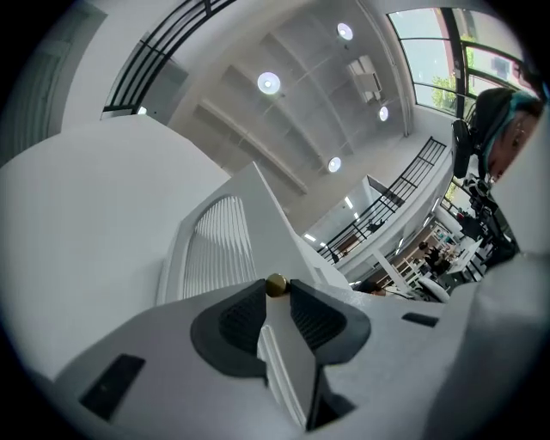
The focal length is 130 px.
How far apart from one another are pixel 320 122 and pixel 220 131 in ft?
11.16

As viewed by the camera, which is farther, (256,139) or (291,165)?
(291,165)

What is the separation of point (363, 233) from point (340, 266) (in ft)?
5.03

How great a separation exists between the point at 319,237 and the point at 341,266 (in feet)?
9.07

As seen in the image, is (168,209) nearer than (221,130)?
Yes

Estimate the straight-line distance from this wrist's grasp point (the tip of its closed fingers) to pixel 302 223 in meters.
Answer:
6.05

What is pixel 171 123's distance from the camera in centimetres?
217.0

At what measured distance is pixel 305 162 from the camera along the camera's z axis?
4860 mm

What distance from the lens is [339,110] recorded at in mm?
3539

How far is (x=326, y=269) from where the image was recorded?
182.4 centimetres

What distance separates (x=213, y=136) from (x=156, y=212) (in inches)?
161.44

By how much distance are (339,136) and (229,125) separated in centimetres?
398.4

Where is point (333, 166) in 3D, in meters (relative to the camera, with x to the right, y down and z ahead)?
(1.902, -1.756, 3.960)

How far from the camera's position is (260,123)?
355.7 centimetres

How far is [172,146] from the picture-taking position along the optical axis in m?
1.07

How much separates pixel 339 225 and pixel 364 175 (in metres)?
2.90

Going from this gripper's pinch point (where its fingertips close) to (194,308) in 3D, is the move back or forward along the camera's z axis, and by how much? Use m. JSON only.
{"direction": "back", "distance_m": 0.052}

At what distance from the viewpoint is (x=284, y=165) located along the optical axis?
4729 millimetres

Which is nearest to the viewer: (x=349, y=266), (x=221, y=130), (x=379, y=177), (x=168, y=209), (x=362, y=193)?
(x=168, y=209)

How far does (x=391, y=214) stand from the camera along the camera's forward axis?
11.753 feet

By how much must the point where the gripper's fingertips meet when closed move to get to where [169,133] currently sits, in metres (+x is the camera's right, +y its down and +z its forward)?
(-1.405, -1.166, 1.109)

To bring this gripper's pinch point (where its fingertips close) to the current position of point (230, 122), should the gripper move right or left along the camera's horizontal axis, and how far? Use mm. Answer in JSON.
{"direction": "left", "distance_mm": 1410}

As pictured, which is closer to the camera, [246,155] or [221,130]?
[221,130]

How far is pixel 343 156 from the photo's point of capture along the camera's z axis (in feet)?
16.20

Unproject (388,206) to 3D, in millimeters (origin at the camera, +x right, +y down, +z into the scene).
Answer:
(3965, -427, 3749)

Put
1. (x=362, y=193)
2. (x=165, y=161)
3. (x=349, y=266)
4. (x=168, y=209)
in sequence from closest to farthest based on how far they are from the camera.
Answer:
(x=168, y=209), (x=165, y=161), (x=349, y=266), (x=362, y=193)

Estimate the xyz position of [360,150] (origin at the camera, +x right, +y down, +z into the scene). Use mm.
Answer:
(3736, -3044, 4824)
